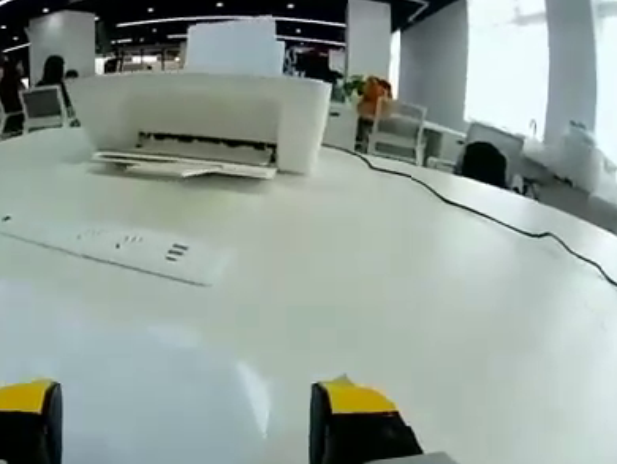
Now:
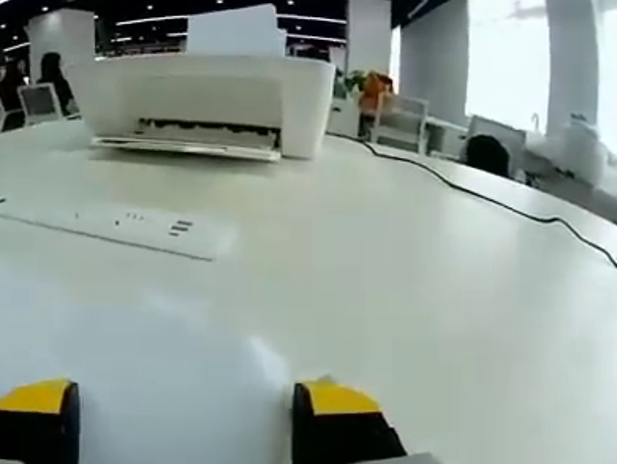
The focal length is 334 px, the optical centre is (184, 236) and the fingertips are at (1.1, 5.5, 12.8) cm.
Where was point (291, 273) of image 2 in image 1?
[282, 298]
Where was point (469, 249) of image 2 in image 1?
[462, 266]
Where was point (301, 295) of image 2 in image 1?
[290, 320]
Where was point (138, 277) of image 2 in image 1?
[135, 303]
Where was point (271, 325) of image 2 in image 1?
[260, 351]
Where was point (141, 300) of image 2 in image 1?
[141, 325]
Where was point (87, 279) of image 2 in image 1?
[90, 304]
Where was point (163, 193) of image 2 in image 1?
[161, 213]
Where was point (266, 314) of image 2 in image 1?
[259, 337]
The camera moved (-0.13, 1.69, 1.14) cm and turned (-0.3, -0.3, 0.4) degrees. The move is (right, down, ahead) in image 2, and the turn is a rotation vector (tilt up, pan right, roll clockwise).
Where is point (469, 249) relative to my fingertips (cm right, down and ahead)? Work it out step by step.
In image 1: (462, 266)
Lens distortion: too large to triangulate
Depth ≈ 21.8 cm
Right of the camera ≈ 25.5 cm
Down from the camera ≈ 1.2 cm
Offset = (right, down, depth) - fingertips = (25.5, 1.2, 21.8) - (1.1, 5.5, 12.8) = (24.4, -4.3, 9.0) cm
Between the fingers? no
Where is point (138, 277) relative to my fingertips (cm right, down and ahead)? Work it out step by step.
In image 1: (135, 303)
Lens distortion: small
Corrected for the turn = (135, 303) rotated by (0.3, 0.3, -0.4) degrees = (137, 301)
Disparity in y = 301 - 277 = 24 px
Pixels from centre = 301 - 236 = 65 px
Depth = (focal length * move down - pixels from centre * move ahead) / disparity = (334 * 1.69 - 65 * 1.14) / 24 = (564.46 - 74.1) / 24 = 490.36 / 24 = 20.4 cm
Right of the camera = (x - centre x) * depth / focal length = (138 - 184) * 20.4 / 334 = -2.8 cm
Down from the camera = (y - centre y) * depth / focal length = (277 - 236) * 20.4 / 334 = 2.5 cm
Offset = (right, down, depth) - fingertips = (-2.8, 2.5, 20.4) - (1.1, 5.5, 12.8) = (-3.9, -3.0, 7.6) cm
Between the fingers? no
